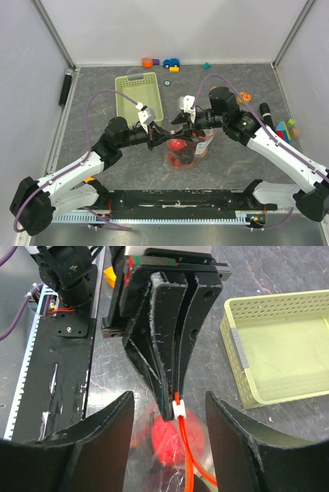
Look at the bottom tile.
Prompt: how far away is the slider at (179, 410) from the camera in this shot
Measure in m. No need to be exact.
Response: about 0.18 meters

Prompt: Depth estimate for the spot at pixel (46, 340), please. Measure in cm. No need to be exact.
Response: about 46 centimeters

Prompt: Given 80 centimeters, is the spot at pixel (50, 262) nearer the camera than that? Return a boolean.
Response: true

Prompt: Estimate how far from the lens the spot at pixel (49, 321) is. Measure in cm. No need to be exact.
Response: about 47 centimeters

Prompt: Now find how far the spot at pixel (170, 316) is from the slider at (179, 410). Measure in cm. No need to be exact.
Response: about 8 centimeters

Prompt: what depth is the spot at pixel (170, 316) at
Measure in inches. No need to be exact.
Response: about 6 inches

